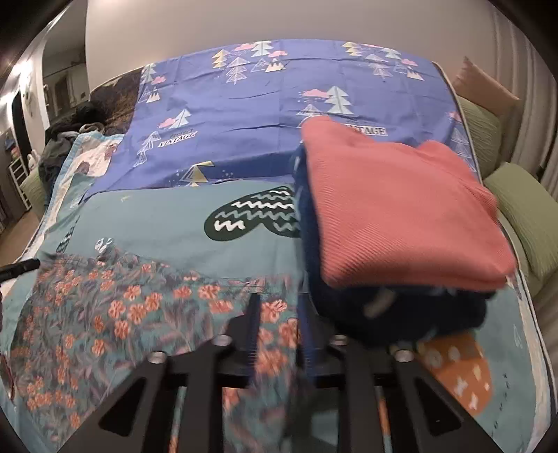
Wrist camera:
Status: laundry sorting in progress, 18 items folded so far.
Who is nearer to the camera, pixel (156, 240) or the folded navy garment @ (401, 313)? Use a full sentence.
Weighing pixel (156, 240) against the folded navy garment @ (401, 313) for camera distance, the nearer is the folded navy garment @ (401, 313).
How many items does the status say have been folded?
18 items
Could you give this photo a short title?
Clothes laid out on a bed
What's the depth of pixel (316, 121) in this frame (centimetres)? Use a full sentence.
The image puts pixel (316, 121) at a depth of 25.5 cm.
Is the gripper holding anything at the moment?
It doesn't appear to be holding anything; its black fingers are in front of the fabric on the bed.
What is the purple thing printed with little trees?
It looks like a bed sheet or similar bedding fabric.
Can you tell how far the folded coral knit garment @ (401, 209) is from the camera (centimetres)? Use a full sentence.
The camera's distance to the folded coral knit garment @ (401, 209) comes out to 11.5 cm.
